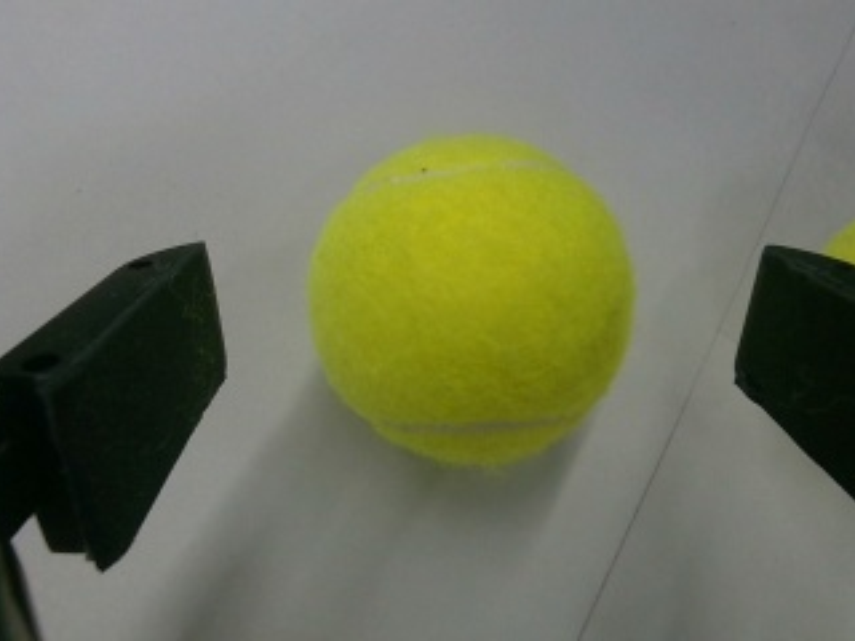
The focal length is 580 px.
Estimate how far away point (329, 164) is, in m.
0.17
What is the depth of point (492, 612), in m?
0.13
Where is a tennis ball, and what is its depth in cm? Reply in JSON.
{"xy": [474, 268], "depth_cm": 9.1}
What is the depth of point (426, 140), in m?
0.18
